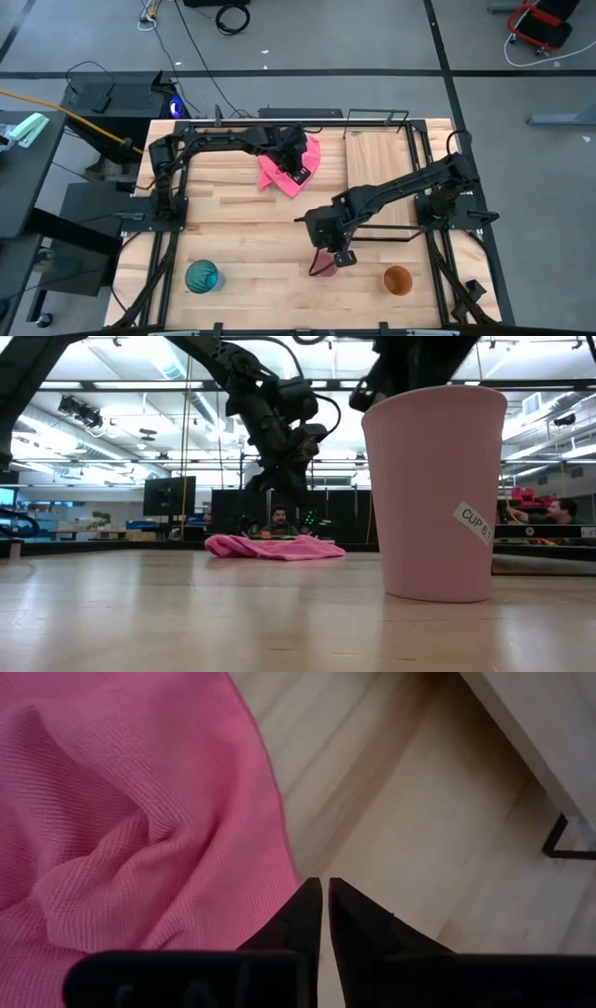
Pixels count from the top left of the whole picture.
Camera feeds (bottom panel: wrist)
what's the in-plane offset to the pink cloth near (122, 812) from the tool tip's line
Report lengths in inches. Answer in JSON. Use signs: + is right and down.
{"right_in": -3.8, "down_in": -0.8}
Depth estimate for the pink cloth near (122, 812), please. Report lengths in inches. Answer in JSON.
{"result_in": 5.7}
